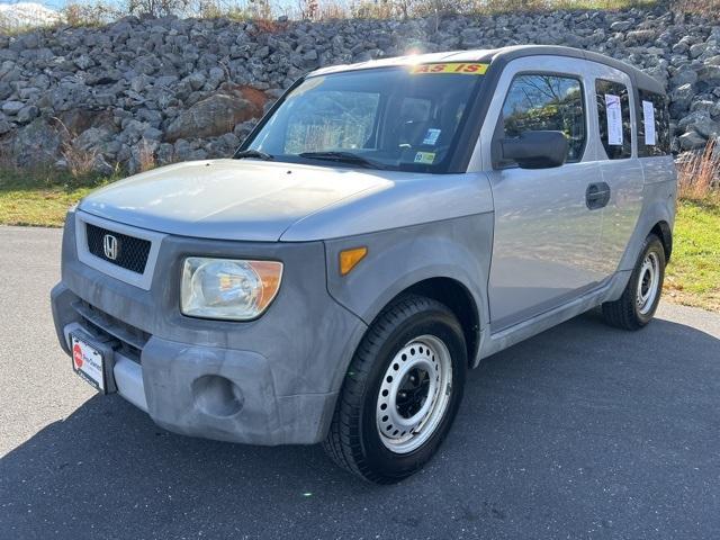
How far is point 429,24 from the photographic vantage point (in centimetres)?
1592

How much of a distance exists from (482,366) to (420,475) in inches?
56.3

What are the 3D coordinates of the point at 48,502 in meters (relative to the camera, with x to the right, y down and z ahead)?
(-1.36, 1.01, 2.69)

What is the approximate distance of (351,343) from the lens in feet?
8.20

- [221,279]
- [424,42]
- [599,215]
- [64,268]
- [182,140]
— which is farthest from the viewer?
[424,42]

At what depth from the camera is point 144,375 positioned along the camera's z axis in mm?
2475

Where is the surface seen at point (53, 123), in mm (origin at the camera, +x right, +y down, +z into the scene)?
(-6556, -3140, 13188)

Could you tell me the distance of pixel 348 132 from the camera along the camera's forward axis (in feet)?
12.0

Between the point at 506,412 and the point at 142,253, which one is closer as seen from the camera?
the point at 142,253

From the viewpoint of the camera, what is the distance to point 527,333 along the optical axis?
363cm

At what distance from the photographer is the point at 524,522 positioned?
2.63 m

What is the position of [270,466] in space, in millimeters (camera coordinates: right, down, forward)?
(-437, 958, 3010)

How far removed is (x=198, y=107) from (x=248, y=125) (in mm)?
1108

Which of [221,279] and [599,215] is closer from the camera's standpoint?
[221,279]

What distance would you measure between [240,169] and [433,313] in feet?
4.25

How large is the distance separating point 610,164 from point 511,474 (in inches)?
89.7

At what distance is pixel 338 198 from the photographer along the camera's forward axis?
261cm

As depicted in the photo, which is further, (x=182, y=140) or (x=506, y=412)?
(x=182, y=140)

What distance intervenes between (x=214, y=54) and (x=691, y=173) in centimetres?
1062

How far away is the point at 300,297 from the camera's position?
7.72 ft

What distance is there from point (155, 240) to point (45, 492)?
1.28m

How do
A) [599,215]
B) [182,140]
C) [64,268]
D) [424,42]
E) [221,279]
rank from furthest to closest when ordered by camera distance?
[424,42]
[182,140]
[599,215]
[64,268]
[221,279]

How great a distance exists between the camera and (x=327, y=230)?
2424 millimetres
